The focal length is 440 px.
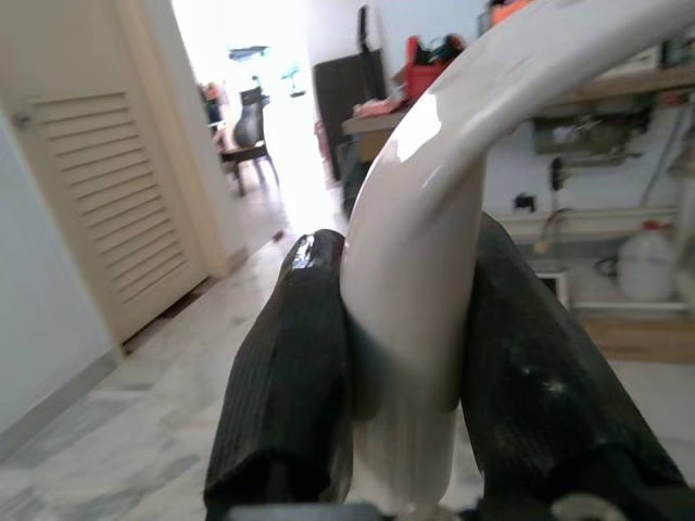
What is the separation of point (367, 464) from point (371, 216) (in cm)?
5.0

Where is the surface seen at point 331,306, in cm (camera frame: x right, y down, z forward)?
(-0.2, 0.8, 6.5)

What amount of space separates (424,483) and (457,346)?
3.7cm

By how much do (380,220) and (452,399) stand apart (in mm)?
36

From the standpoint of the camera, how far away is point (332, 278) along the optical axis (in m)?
0.070

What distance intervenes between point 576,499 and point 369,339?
3.9cm

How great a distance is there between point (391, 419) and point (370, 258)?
31mm

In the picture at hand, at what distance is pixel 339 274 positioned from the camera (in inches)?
2.71

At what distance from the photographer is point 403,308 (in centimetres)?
6.2

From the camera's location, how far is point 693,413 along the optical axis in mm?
851

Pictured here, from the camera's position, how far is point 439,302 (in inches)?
2.44

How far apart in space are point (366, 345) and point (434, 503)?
0.156 feet

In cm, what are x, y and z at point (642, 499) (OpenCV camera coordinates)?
(4.4, 3.7, 6.6)

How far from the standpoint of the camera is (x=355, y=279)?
6.4 cm

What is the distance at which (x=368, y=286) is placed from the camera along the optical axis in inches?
2.46

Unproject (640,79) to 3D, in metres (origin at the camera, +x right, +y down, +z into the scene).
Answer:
(0.609, -0.360, 0.912)

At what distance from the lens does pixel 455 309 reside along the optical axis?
64 millimetres

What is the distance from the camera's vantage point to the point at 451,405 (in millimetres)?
76
